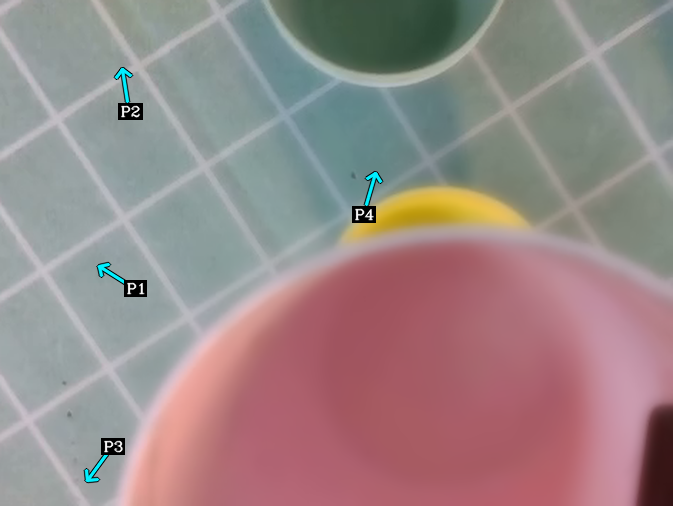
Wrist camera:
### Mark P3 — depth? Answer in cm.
approx. 39.4 cm

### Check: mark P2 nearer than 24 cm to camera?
no

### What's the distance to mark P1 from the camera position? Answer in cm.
approx. 38.8 cm

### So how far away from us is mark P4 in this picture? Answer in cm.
approx. 38.3 cm

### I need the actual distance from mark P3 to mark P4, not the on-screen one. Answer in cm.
approx. 18.8 cm

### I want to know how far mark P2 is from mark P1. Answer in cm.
approx. 8.8 cm

